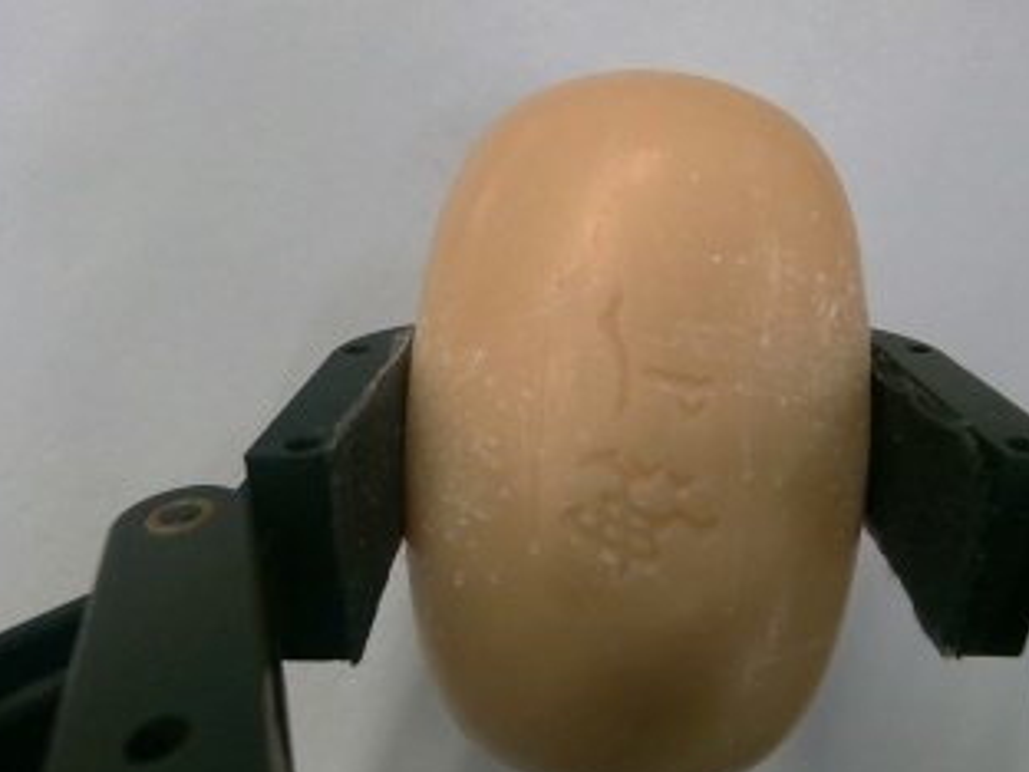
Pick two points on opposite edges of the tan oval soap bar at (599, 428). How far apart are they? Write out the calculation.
Real size ≈ 5.7 cm
Endpoints: (411, 420), (866, 441)
Size in pixels = √((866 − 411)² + (441 − 420)²) = 455 px
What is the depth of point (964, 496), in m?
0.08
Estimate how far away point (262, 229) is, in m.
0.14
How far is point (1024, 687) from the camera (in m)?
0.13
